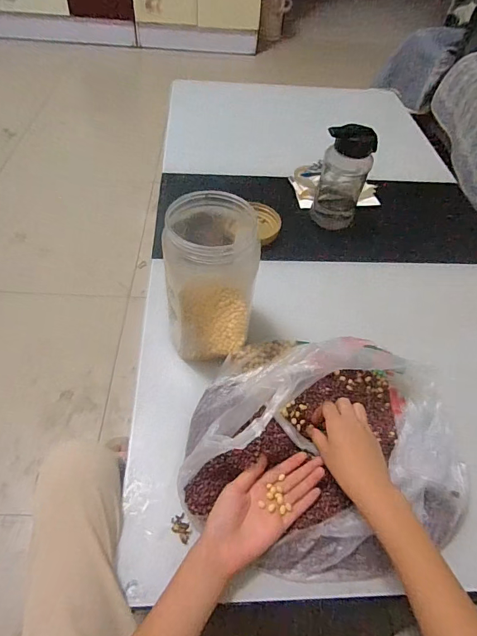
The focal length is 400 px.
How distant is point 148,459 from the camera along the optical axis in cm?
49.9

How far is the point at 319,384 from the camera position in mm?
558

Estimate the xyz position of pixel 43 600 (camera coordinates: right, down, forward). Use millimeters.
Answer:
(-187, 271, 384)

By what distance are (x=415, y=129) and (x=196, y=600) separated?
117.8 cm

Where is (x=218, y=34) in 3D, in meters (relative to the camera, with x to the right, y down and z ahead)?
(-0.115, -1.646, 2.285)

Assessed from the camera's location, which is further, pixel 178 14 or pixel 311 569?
pixel 178 14

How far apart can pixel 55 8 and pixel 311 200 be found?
2063 millimetres

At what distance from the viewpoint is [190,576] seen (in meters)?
0.382

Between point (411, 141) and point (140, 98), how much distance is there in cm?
143.2

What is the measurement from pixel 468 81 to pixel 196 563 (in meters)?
1.733

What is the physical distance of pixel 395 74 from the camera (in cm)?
182.6

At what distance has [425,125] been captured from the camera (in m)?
1.792

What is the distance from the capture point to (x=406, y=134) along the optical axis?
1070 mm

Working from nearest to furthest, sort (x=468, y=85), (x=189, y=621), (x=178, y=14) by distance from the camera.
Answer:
(x=189, y=621), (x=468, y=85), (x=178, y=14)

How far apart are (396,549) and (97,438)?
2.388 feet

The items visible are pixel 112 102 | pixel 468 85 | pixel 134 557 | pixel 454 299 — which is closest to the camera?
pixel 134 557

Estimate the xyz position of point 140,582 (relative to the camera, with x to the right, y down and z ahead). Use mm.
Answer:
(-102, 276, 420)

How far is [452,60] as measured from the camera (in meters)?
1.590

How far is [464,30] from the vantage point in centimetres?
152.1

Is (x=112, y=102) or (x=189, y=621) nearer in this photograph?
(x=189, y=621)

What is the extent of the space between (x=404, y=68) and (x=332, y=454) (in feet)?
6.380

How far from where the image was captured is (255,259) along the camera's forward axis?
0.481 meters

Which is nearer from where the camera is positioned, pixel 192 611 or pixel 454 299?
pixel 192 611
